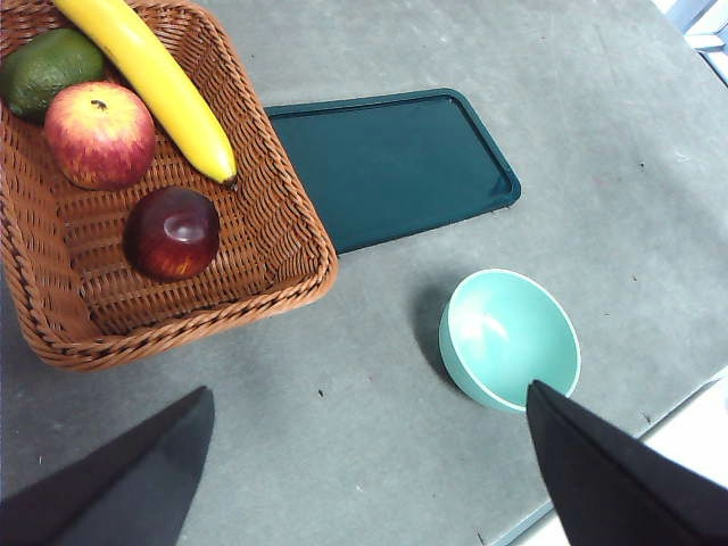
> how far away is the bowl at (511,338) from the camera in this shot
468 millimeters.
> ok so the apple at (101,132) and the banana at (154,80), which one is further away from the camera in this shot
The banana.
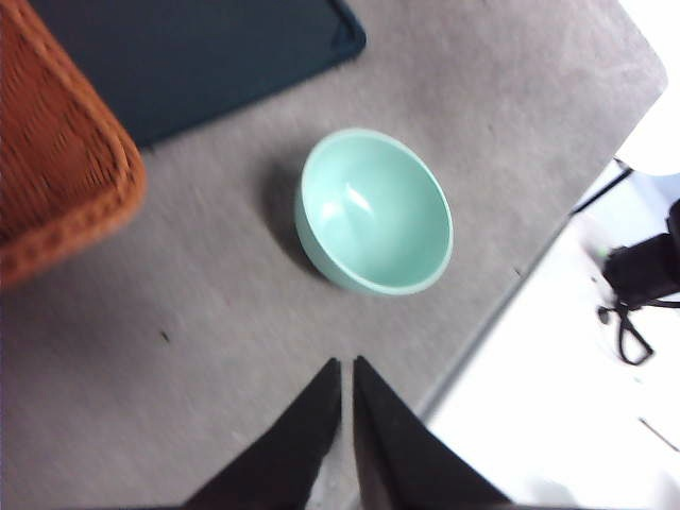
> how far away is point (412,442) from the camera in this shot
82 millimeters.
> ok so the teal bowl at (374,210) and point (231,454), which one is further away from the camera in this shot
The teal bowl at (374,210).
